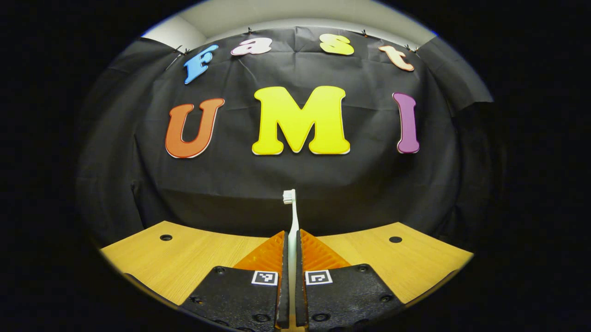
Question: How far is the spot at pixel [354, 65] located from the spot at pixel [262, 121]? Report lengths in cm. Digits only.
Answer: 53.8

Question: Give me the direct distance from the counter located at [194, 258] to the spot at pixel [352, 190]. Report lengths in cm. Digits only.
Answer: 57.3

Question: The spot at pixel [167, 184] from the spot at pixel [207, 93], distance? Report lengths in cm. Digits only.
Answer: 46.0

Question: Judging by depth only, is the spot at pixel [207, 93] nearer to the viewer than the counter located at [194, 258]?
Answer: No.

Question: Depth reading at the spot at pixel [240, 244]? Report lengths in cm. Digits only.
Answer: 40.8

Question: The spot at pixel [352, 190] is how far from the camera? Report lengths in cm. Digits only.
Answer: 48.9

Question: Depth estimate for the spot at pixel [167, 184], please. Report lengths in cm. Digits only.
Answer: 43.2

Question: how far away is the spot at pixel [238, 90] from the spot at pixel [240, 244]
Report lengths in cm. Digits only.
Answer: 64.5

